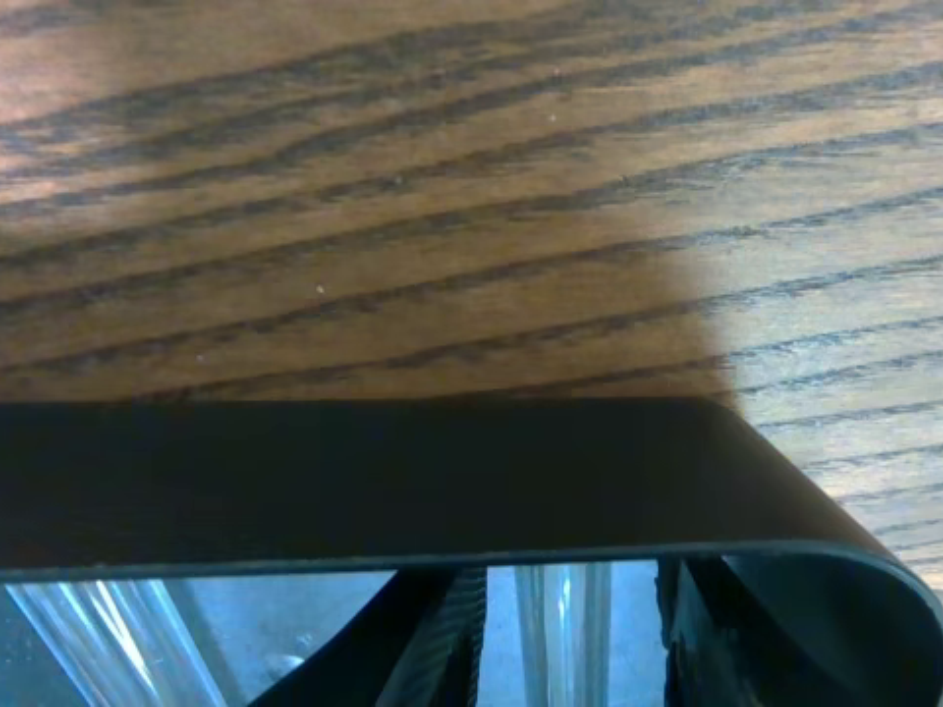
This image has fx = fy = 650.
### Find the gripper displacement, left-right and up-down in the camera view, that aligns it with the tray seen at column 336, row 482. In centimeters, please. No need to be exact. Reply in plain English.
Lining up the fingers on the tray seen at column 336, row 482 means moving them 2 centimetres left and 3 centimetres up.

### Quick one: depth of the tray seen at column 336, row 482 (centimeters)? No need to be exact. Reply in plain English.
The distance between the camera and the tray seen at column 336, row 482 comes out to 7 centimetres.

